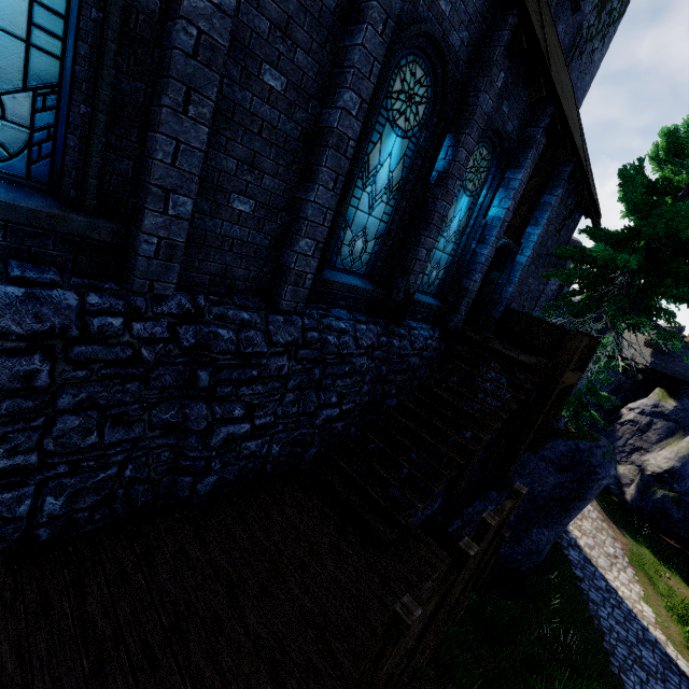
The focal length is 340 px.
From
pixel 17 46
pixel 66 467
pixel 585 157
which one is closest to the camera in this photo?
pixel 17 46

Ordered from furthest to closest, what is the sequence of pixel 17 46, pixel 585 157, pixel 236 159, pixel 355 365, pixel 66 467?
1. pixel 585 157
2. pixel 355 365
3. pixel 236 159
4. pixel 66 467
5. pixel 17 46

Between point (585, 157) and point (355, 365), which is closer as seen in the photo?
point (355, 365)

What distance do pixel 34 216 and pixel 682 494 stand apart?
3020 cm

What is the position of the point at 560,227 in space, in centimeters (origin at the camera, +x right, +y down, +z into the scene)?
(839, -454, 1339)

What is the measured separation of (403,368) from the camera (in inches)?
318

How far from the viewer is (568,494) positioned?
37.0 feet

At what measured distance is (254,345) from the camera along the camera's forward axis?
4.96 meters

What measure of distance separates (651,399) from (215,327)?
30716 millimetres

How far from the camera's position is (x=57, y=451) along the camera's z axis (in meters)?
3.66

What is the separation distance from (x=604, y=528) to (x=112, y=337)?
2306 cm

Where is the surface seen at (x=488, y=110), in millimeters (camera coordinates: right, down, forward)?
(2739, -4463, 6566)

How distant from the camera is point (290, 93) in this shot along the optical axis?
4395mm

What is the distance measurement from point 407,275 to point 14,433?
6.41 meters

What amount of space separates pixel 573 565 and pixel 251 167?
62.7 feet

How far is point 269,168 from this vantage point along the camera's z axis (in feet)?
15.2

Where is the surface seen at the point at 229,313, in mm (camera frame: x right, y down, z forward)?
(-1567, -419, 4707)

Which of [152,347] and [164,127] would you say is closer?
[164,127]

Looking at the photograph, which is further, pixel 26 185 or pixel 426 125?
pixel 426 125

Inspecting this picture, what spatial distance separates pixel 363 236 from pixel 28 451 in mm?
5581

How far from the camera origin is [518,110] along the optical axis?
8.02m

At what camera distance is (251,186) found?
457 centimetres

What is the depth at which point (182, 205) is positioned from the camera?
3713mm
